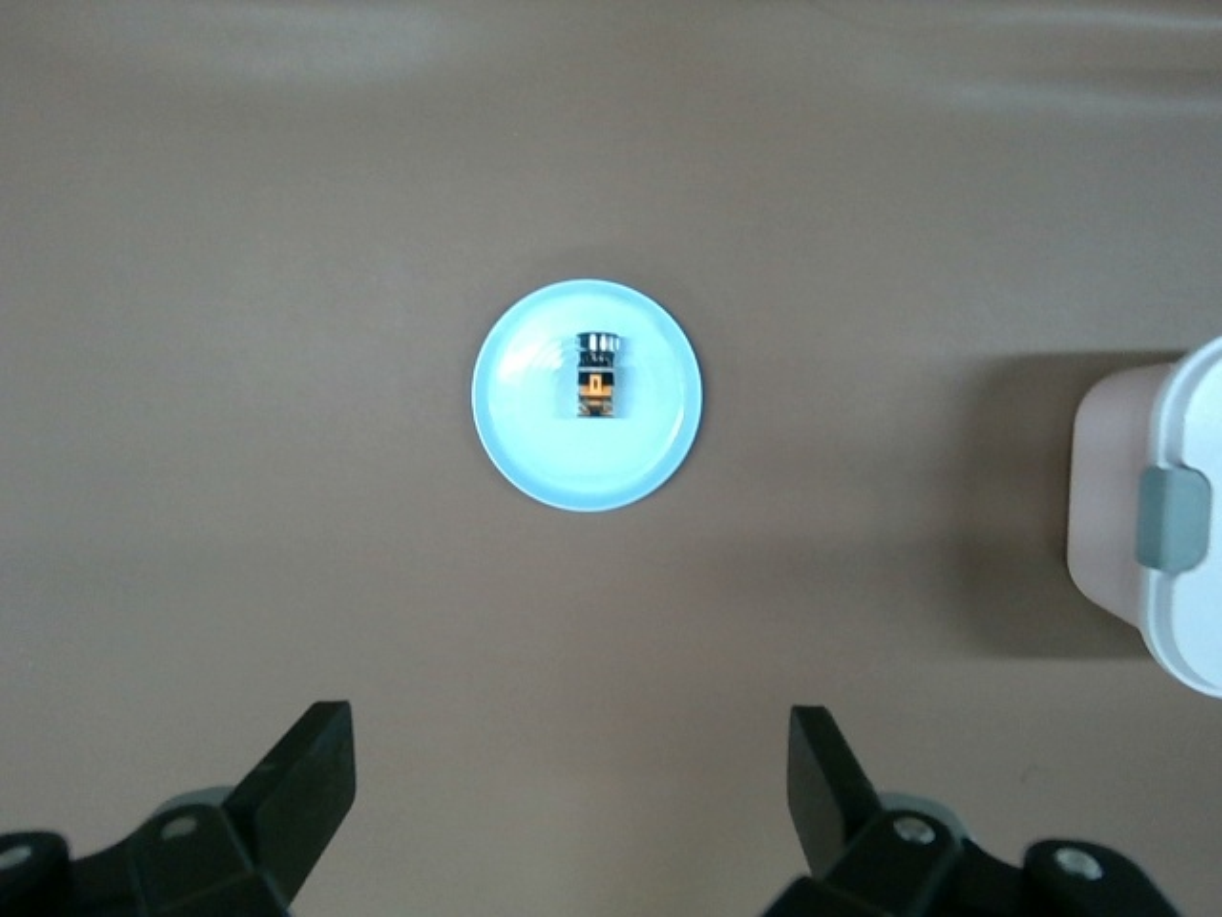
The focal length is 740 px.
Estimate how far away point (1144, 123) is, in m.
0.58
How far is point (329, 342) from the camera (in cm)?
61.6
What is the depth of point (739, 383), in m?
0.61
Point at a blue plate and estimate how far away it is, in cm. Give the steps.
Pixel: (579, 463)
Edges: (505, 313), (668, 477)
Size in pixels = sqrt((668 - 505)**2 + (477 - 313)**2) = 231 px
True size ~ 18.7 cm
Distance from the camera = focal length * true size / size in pixels = 740 * 18.7 / 231 = 59.9 cm
